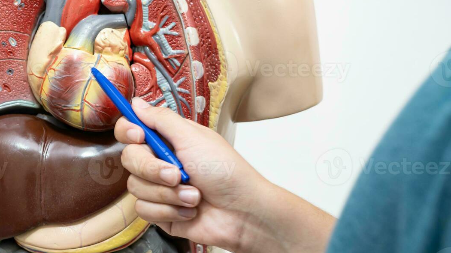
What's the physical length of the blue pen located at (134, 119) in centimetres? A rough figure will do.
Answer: 13
